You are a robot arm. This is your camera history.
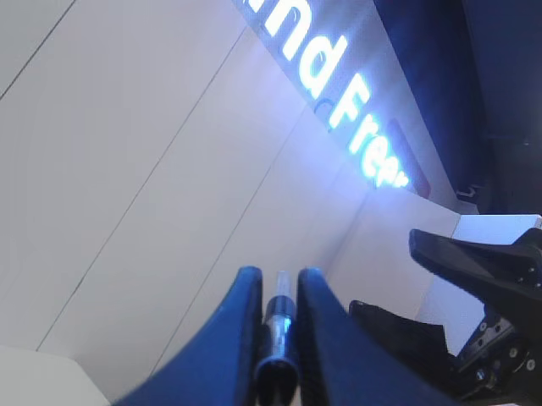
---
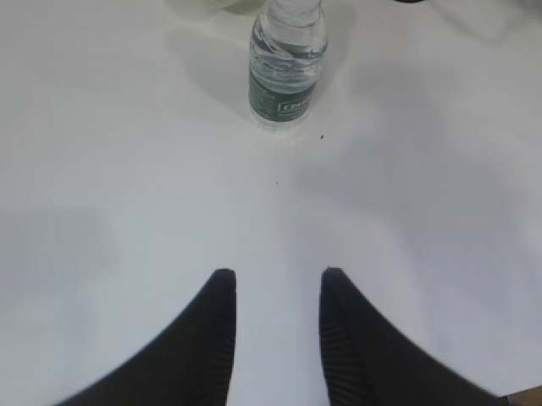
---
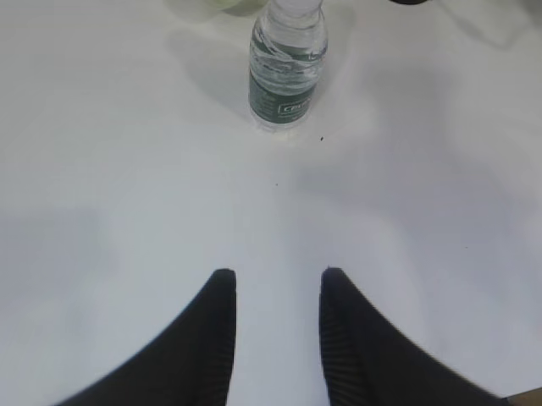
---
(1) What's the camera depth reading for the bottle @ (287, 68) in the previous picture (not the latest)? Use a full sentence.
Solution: The bottle @ (287, 68) in the previous picture (not the latest) appears at a camera distance of 31.2 centimeters.
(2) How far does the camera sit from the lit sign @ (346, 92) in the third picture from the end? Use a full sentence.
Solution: Seen from the camera, the lit sign @ (346, 92) in the third picture from the end lies at a depth of 201.9 centimeters.
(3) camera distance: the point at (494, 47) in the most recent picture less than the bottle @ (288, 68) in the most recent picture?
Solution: No
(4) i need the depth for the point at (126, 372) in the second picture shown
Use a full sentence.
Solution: From where the picture was taken, the point at (126, 372) in the second picture shown is about 7.1 centimeters away.
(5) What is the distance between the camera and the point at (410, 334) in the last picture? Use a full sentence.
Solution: The camera sees the point at (410, 334) in the last picture at a depth of 36.9 centimeters.
